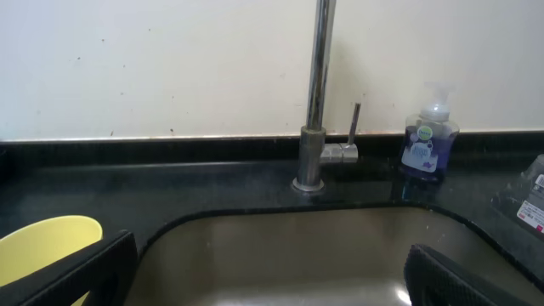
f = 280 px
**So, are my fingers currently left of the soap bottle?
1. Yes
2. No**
1

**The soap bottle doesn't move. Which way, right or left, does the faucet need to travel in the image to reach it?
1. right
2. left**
1

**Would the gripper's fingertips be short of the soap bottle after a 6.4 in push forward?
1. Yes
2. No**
1

